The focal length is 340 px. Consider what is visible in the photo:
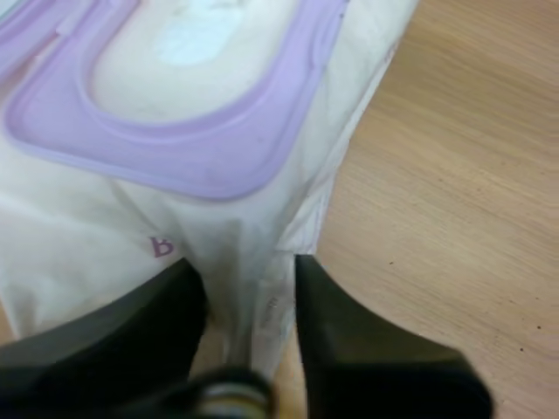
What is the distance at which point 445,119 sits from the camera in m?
0.190

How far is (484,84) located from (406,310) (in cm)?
15.2

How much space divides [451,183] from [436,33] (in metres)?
0.110

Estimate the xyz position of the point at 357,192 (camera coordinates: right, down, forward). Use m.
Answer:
(0.034, -0.008, 0.162)

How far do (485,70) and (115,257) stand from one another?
0.761 ft

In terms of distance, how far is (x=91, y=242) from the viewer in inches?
4.81

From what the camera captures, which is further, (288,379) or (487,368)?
(487,368)

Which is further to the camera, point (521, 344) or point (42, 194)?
point (521, 344)

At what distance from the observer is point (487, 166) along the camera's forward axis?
182mm

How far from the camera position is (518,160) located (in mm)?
187

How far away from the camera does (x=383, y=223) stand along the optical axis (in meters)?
0.158

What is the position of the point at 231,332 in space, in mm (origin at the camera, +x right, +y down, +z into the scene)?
(-19, 43, 118)

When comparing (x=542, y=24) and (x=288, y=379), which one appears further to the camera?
(x=542, y=24)

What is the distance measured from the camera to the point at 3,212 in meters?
0.121

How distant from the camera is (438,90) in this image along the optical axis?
0.649ft

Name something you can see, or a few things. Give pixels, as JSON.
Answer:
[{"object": "white wipe", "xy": [188, 39]}]

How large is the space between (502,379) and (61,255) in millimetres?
179

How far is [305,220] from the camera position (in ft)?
0.455
